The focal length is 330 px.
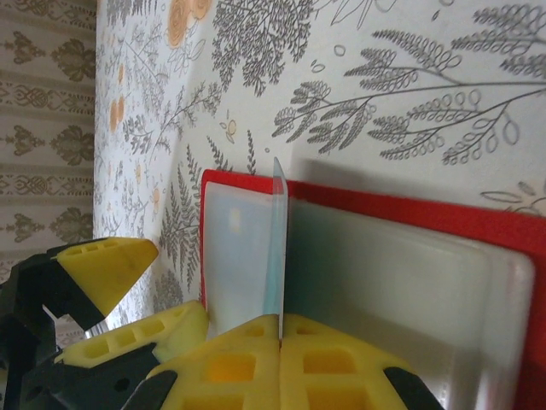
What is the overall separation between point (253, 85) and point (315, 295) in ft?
0.31

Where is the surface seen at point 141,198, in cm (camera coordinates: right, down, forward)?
(-12.1, -0.6, 30.0)

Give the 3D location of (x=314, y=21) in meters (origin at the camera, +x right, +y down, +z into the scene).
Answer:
(0.014, -0.065, 0.117)

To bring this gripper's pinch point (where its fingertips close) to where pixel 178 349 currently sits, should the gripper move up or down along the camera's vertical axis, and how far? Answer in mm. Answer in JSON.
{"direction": "down", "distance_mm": 29}

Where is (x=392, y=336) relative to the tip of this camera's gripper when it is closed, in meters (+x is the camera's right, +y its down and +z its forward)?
(0.029, -0.002, -0.008)

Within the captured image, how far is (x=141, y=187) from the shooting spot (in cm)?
29.9

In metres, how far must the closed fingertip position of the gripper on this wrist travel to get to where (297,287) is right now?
0.03

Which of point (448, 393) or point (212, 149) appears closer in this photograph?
point (448, 393)

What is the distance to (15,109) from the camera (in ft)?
1.69

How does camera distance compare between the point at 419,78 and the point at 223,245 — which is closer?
the point at 419,78

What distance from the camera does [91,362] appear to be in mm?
131

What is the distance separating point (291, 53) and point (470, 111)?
7.5cm

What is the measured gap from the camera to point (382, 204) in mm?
92

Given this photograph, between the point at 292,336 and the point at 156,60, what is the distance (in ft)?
0.84

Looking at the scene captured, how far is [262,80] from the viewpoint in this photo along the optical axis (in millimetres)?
144

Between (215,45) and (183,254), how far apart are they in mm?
127

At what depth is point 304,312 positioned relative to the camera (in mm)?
114

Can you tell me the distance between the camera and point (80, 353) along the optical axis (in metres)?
0.14

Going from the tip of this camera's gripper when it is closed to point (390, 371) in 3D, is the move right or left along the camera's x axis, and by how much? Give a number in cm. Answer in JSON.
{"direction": "right", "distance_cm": 2.0}

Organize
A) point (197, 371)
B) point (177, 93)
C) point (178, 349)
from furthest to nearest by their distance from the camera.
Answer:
point (177, 93) > point (178, 349) > point (197, 371)

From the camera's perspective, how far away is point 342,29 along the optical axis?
107 mm

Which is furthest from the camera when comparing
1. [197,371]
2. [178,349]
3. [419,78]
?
[178,349]

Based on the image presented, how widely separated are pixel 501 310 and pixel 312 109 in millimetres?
82

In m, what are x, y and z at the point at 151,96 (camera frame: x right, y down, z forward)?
(-0.102, -0.089, 0.273)

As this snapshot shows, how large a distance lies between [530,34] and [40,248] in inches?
26.59

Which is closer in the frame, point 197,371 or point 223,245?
point 197,371

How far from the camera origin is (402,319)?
8.3cm
